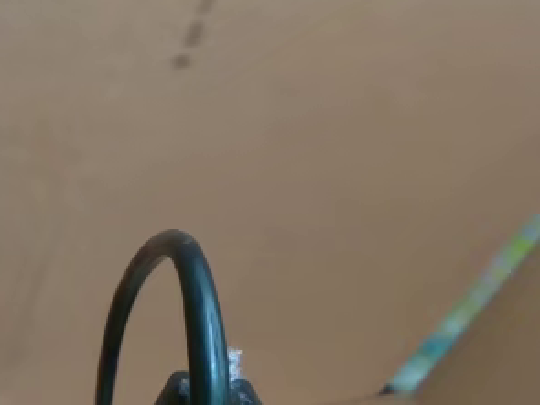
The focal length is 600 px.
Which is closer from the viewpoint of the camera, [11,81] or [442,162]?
[11,81]

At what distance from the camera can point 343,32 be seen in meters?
0.534

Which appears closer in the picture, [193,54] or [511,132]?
[193,54]

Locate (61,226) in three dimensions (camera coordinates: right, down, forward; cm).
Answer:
(-18.3, 2.1, 50.6)

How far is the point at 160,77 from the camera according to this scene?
46.8 cm

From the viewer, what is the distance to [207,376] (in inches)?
3.22

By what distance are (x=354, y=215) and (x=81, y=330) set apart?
333 millimetres

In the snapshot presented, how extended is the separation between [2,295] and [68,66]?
226 millimetres

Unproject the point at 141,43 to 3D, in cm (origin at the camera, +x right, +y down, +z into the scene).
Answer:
(-9.7, -12.0, 44.1)

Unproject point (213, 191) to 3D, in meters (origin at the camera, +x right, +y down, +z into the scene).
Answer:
(-0.056, -0.011, 0.572)

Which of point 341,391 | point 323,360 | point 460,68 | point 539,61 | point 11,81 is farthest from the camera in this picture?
point 341,391

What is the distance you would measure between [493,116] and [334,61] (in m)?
0.275

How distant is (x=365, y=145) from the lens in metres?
0.645

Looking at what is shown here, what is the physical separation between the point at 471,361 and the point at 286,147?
0.653m

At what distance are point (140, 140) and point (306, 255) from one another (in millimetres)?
289

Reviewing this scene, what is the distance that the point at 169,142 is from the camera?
0.511 metres

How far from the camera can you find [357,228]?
0.729m

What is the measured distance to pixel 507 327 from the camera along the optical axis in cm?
100.7

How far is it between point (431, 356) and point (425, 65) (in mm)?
642

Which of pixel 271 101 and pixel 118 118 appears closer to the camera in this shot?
pixel 118 118

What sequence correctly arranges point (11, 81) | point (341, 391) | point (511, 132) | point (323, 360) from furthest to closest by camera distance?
point (341, 391), point (323, 360), point (511, 132), point (11, 81)

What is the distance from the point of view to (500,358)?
1.011m

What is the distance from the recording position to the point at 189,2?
1.446 ft
